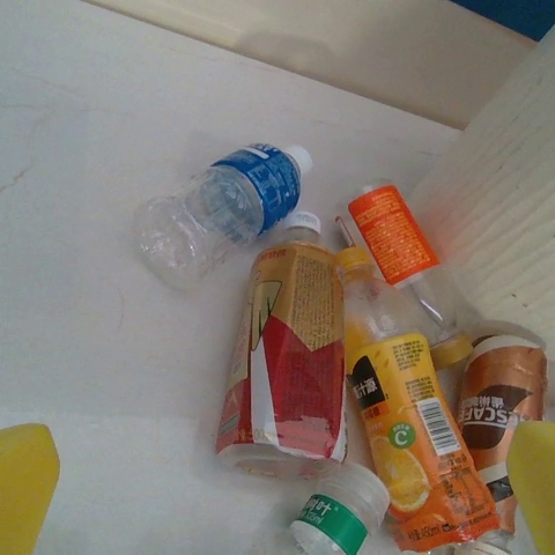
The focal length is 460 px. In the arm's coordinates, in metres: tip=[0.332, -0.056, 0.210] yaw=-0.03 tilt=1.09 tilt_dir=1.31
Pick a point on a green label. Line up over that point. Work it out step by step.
Green label: pixel (324, 513)
Where the gripper would land: (139, 527)
Error right in the picture ≈ 0.092 m
Error up in the picture ≈ 0.006 m
Picture right, in the arm's axes = (cos(yaw), sin(yaw)) = (cos(-0.03), sin(-0.03)) = (1.000, -0.030)
Picture up, in the arm's axes = (-sin(yaw), cos(yaw)) = (0.030, 1.000)
Move = error right * picture right + error up * picture up = 0.092 * (1.000, -0.030) + 0.006 * (0.030, 1.000) = (0.092, 0.003) m
Goal = tip + move = (0.332, -0.056) + (0.092, 0.003) = (0.424, -0.053) m
Length of the move = sqrt(0.092^2 + 0.003^2) = 0.092 m
Lined up already (within 0.02 m)? 0.092 >= 0.02, so no
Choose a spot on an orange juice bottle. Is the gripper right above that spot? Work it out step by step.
Orange juice bottle: pixel (442, 505)
Where the gripper would land: (139, 527)
Error right in the picture ≈ 0.159 m
Error up in the picture ≈ 0.011 m
Picture right, in the arm's axes = (cos(yaw), sin(yaw)) = (cos(-0.03), sin(-0.03)) = (1.000, -0.030)
Picture up, in the arm's axes = (-sin(yaw), cos(yaw)) = (0.030, 1.000)
Move = error right * picture right + error up * picture up = 0.159 * (1.000, -0.030) + 0.011 * (0.030, 1.000) = (0.159, 0.006) m
Goal = tip + move = (0.332, -0.056) + (0.159, 0.006) = (0.491, -0.050) m
Length of the move = sqrt(0.159^2 + 0.006^2) = 0.159 m
Lined up (within 0.02 m)? 0.159 >= 0.02, so no
